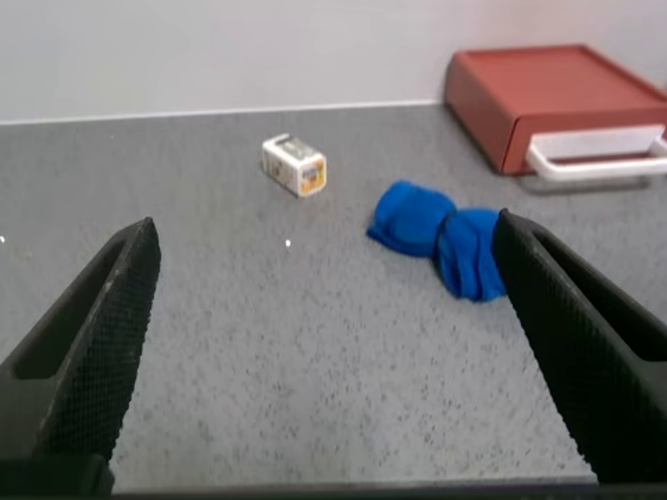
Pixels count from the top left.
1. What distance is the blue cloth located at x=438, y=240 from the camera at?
About 0.428 meters
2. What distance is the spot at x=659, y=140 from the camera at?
About 0.534 meters
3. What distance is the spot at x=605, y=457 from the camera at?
About 0.085 meters
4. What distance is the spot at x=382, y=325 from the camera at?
About 0.387 meters
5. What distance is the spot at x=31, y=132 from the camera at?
About 0.657 meters
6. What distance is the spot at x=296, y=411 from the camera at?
About 0.324 meters
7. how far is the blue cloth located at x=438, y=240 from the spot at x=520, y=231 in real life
About 0.317 meters
